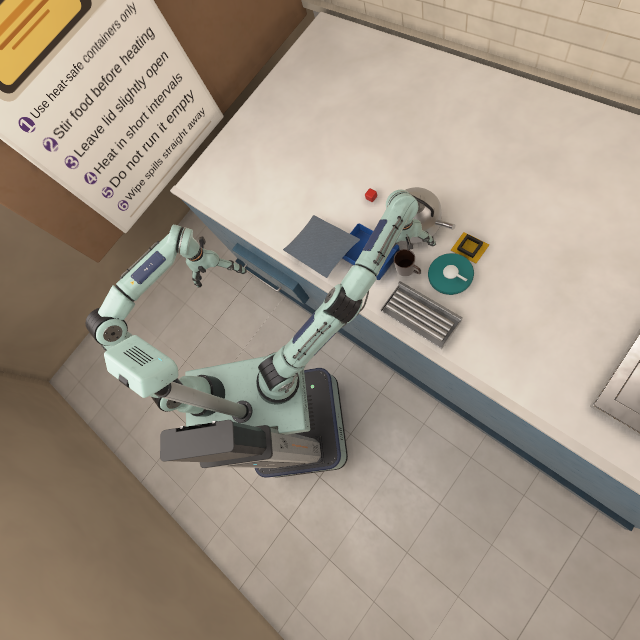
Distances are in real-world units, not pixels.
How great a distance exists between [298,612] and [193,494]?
0.890 m

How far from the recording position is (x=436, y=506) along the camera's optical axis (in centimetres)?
231.7

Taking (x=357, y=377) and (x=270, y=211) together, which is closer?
(x=270, y=211)

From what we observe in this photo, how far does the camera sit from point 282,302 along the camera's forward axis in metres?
2.930

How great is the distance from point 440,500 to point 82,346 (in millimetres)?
2677

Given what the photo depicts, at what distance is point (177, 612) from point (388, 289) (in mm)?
1702

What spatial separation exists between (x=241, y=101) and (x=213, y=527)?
9.540 feet

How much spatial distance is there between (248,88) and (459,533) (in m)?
3.211

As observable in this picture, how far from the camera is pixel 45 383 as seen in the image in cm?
314.0

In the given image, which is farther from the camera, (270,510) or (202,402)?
(270,510)

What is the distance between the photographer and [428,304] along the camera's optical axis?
1.757 meters

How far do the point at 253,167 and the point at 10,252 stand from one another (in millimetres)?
1513

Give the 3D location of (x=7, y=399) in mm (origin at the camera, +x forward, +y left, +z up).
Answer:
(2588, 1855, -472)

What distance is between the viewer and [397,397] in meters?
2.546

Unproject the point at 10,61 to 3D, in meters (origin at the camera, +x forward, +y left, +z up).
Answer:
(1.581, 1.122, 0.937)

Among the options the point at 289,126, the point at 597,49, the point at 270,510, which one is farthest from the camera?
the point at 270,510

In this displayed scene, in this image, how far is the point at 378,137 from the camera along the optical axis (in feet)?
6.843

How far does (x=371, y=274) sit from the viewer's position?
1289mm

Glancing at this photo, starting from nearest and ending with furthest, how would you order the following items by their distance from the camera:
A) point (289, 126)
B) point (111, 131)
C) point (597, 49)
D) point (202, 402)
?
1. point (202, 402)
2. point (597, 49)
3. point (111, 131)
4. point (289, 126)

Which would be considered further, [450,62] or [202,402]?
[450,62]

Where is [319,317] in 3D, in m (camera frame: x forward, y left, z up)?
(1.355, 0.002, 0.008)

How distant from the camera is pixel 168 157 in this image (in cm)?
231.6

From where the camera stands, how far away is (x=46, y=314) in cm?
289.3
